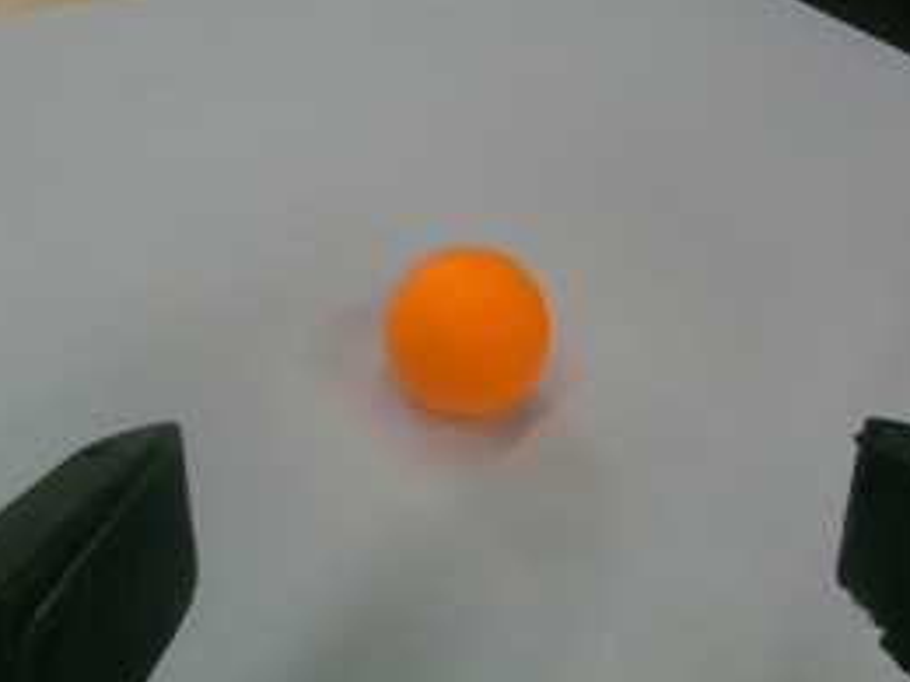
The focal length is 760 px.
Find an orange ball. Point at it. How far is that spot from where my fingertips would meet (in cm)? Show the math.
Where the fingertips would meet: pixel (510, 452), depth ≈ 11.2 cm
Orange ball: pixel (463, 330), depth ≈ 16.4 cm
Ahead = object depth − fingertip depth = 16.4 − 11.2 = 5.2 cm
Right of the fingertips ≈ -0.5 cm
Down from the fingertips ≈ -2.3 cm
Distance = √(ahead² + right² + down²) = √(5.2² + (-0.5)² + (-2.3)²) = 5.7 cm
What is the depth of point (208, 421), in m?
0.175
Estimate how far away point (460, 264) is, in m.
0.167
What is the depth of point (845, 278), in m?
0.250
